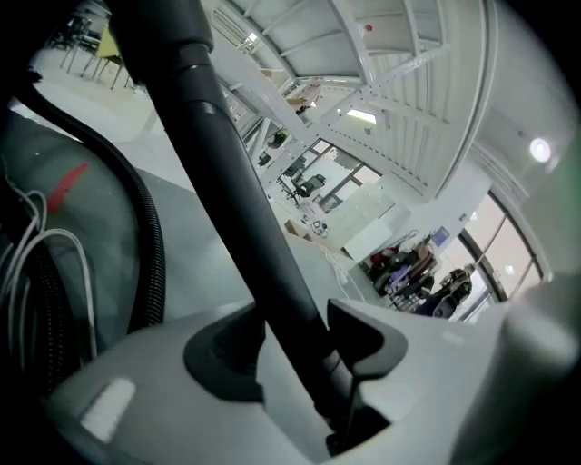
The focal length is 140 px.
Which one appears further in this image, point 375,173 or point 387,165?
point 375,173

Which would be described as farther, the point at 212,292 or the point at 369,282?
the point at 369,282

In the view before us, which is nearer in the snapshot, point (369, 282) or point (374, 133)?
point (369, 282)

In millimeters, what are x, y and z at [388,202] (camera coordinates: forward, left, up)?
(2878, -2305, 731)

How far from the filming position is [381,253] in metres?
2.755

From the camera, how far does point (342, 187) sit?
4.573 m

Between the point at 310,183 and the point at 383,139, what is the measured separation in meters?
2.403

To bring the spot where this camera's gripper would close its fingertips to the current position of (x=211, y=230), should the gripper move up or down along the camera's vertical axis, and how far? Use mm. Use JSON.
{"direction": "up", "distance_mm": 59}

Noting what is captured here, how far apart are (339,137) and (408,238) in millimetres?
4486

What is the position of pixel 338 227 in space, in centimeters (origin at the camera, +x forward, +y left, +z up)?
(341.4, -114.5, 12.2)

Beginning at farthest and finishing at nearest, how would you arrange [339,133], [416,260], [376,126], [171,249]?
[339,133]
[376,126]
[416,260]
[171,249]

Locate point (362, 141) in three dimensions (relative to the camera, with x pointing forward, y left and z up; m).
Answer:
(3.816, -2.323, 3.069)

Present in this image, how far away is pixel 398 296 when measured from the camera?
8.267ft

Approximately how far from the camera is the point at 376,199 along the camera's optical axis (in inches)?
120.49

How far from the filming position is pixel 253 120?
73.4 cm

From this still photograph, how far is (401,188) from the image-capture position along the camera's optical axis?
3159mm

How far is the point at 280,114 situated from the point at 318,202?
474.4cm

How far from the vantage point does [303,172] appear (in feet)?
18.628

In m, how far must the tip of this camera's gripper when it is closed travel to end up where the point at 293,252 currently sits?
0.503

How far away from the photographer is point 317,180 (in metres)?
3.948

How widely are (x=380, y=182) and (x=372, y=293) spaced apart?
3357 mm

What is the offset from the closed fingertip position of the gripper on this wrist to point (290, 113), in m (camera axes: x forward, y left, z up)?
(0.226, 0.016, 0.410)

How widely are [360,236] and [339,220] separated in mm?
721

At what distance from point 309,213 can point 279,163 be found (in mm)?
3885

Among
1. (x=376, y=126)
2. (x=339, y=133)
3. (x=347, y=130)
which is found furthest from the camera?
(x=339, y=133)

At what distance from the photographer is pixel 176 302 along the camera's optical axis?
15.4 centimetres

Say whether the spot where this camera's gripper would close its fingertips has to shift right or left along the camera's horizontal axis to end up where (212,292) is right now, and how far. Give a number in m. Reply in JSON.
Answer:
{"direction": "left", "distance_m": 0.155}
